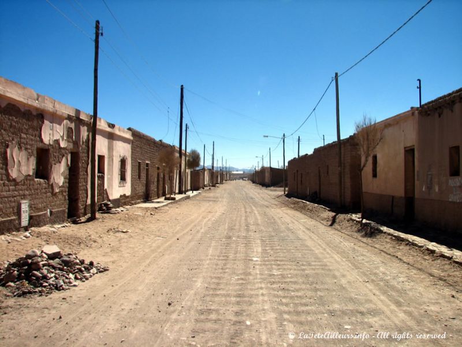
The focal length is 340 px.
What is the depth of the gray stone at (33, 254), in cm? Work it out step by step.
Edge pixels: (25, 256), (39, 251)
Real size ~ 26.5 cm
Size in the image = sqrt((39 - 25)**2 + (256 - 251)**2) = 15 px
Depth = focal length * real size / size in the image = 340 * 26.5 / 15 = 600.7 cm
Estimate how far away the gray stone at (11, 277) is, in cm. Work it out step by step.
Edge pixels: (3, 281), (17, 272)
Real size ~ 27.9 cm
Size in the image = sqrt((17 - 3)**2 + (281 - 272)**2) = 17 px
Depth = focal length * real size / size in the image = 340 * 27.9 / 17 = 558.0 cm
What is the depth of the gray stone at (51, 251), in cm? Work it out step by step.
Edge pixels: (41, 251), (61, 251)
Real size ~ 37.5 cm
Size in the image = 61 - 41 = 20 px
Depth = focal length * real size / size in the image = 340 * 37.5 / 20 = 637.5 cm
